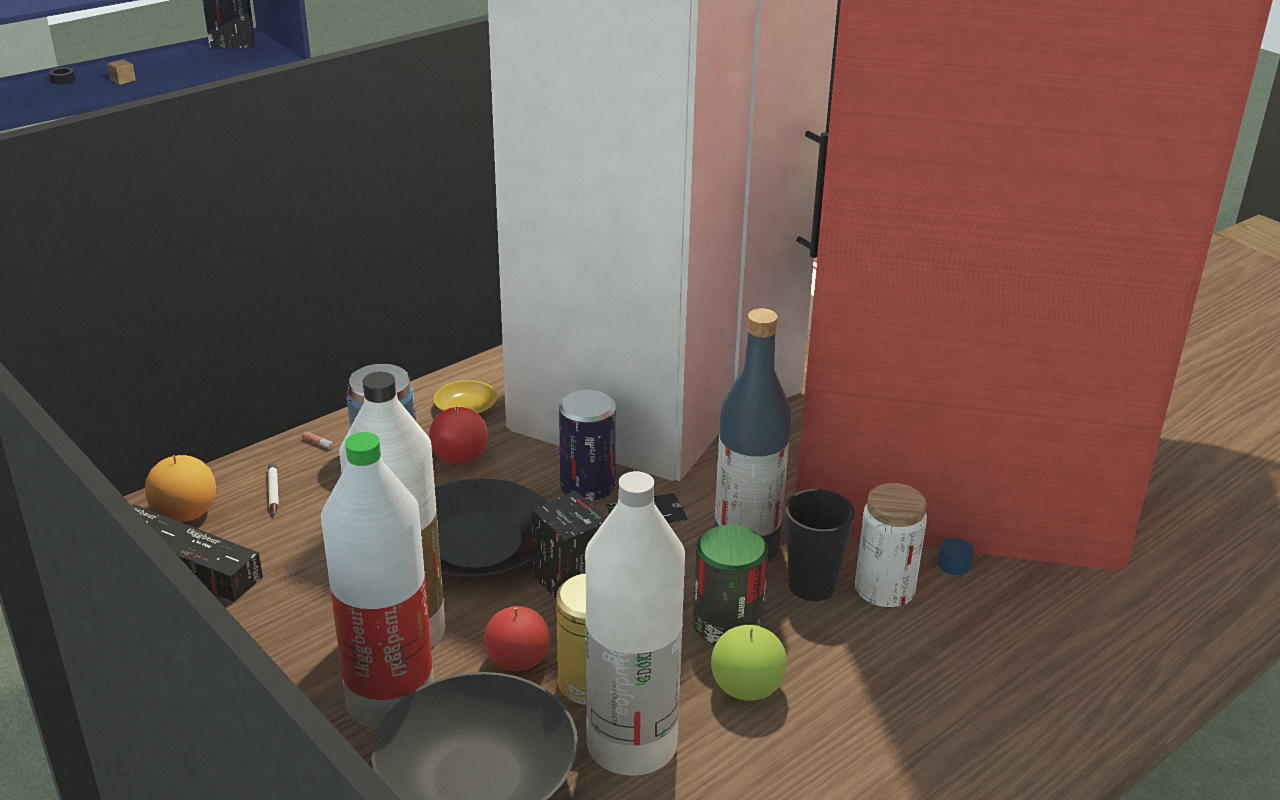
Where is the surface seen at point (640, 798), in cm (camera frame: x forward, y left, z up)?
(133.6, 0.0, -36.9)

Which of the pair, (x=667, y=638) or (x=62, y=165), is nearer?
(x=667, y=638)

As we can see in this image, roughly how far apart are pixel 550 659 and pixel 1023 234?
642 millimetres

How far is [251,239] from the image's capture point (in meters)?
1.963

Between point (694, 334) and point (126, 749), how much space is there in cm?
80.9

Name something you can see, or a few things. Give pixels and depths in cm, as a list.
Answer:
- pen (273, 487): 171.1 cm
- jar (891, 545): 151.0 cm

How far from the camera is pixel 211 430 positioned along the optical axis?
2.054 meters

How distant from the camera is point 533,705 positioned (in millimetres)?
1393

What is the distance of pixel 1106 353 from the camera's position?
1.479m

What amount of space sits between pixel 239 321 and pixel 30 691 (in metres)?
0.606

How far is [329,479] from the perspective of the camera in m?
1.744

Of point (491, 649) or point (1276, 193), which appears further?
point (1276, 193)

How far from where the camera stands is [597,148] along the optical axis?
1564 millimetres

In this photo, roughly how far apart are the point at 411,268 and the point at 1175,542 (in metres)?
1.144

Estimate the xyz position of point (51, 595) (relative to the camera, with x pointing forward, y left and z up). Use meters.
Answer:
(1.678, 0.685, -0.227)

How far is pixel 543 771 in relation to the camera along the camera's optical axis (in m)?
1.347

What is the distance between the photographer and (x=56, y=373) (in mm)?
1857
